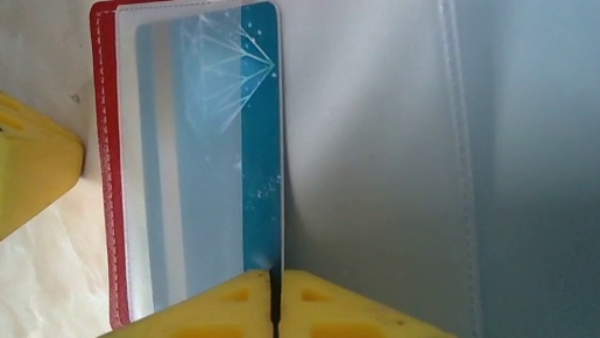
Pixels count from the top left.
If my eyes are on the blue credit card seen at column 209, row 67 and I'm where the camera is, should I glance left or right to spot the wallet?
Right.

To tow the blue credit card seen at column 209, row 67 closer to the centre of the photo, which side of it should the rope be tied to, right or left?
Right.

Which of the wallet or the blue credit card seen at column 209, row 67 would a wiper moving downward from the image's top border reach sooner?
The blue credit card.

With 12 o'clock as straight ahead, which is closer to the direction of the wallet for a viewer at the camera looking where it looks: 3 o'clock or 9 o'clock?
3 o'clock.

